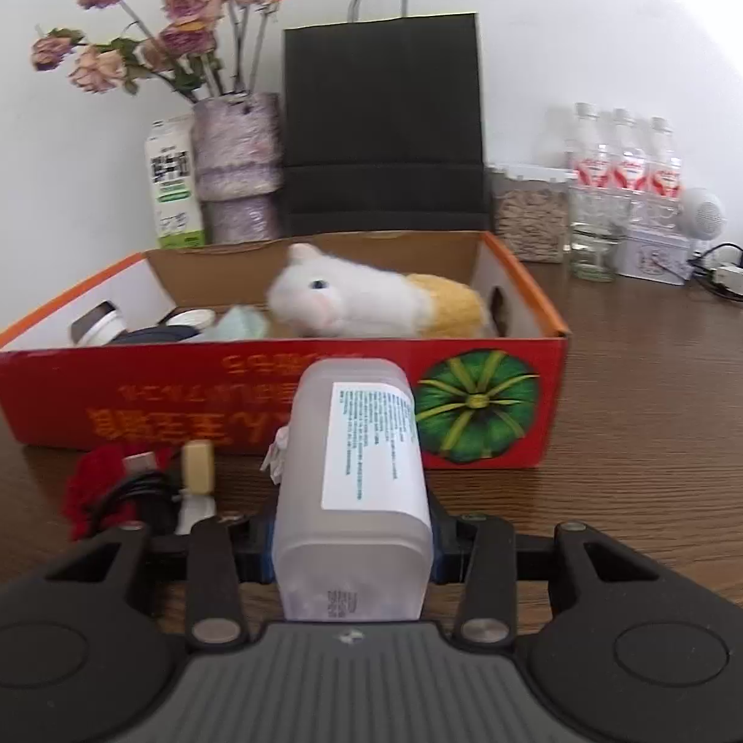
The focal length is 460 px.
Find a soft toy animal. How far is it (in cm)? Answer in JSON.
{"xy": [322, 295], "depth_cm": 22.2}
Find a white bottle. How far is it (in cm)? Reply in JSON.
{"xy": [353, 541], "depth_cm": 8.6}
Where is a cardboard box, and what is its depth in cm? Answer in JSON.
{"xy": [486, 395], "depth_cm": 19.1}
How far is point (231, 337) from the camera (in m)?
0.234
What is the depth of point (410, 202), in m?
0.539
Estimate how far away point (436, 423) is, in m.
0.202
